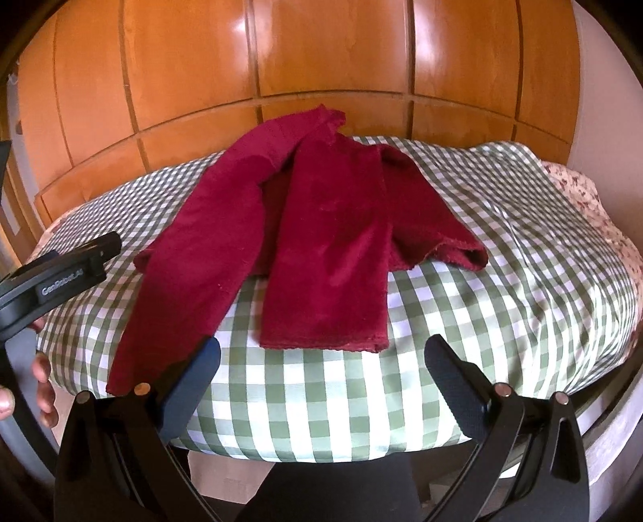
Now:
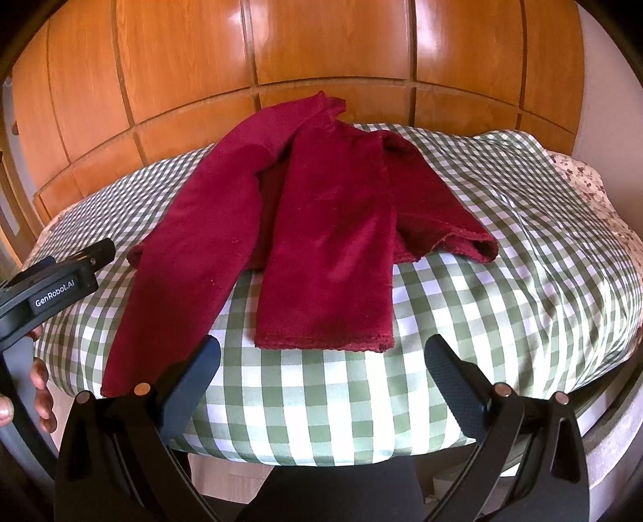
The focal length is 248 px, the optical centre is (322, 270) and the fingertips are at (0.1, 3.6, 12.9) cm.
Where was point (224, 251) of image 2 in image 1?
[230, 257]
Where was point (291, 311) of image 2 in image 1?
[294, 314]
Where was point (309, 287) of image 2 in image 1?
[310, 292]
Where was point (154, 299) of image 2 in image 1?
[161, 302]
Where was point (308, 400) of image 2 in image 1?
[309, 397]
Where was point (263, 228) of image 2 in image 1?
[267, 236]
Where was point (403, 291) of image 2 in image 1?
[398, 297]
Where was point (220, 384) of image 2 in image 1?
[225, 382]
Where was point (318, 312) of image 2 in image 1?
[318, 314]
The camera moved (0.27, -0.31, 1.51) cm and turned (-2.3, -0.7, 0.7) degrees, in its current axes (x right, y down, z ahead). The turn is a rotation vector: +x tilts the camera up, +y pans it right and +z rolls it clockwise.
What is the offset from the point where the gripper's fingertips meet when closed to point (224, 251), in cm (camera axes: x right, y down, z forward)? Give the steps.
In image 1: (230, 257)
Lens distortion: small
Without the rotation = (230, 257) rotated by (2.3, 0.7, -0.7) degrees = (233, 248)
Parallax in x = 233 - 224 = 9 px, too small to triangulate
Depth by eye ≈ 21.2 cm
Right of the camera ≈ -8.9 cm
Down from the camera ≈ -1.7 cm
From the fingertips = (right, down, depth) - fingertips = (-8.9, -1.7, 21.2) - (0.1, 3.6, 12.9) = (-9.0, -5.3, 8.3) cm
Would closing now pinch that exact spot? no
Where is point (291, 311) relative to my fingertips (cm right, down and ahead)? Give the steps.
In image 1: (294, 314)
Lens distortion: small
Without the rotation = (294, 314) rotated by (2.3, 0.7, -0.7) degrees = (298, 304)
Parallax in x = 298 - 291 = 7 px, too small to triangulate
Depth by eye ≈ 17.0 cm
Right of the camera = (x - centre x) * depth / focal length = (291 - 322) * 17.0 / 248 = -2.1 cm
Down from the camera = (y - centre y) * depth / focal length = (311 - 270) * 17.0 / 248 = 2.8 cm
From the fingertips = (right, down, depth) - fingertips = (-2.1, 2.8, 17.0) - (0.1, 3.6, 12.9) = (-2.2, -0.8, 4.1) cm
Would closing now pinch that exact spot? no
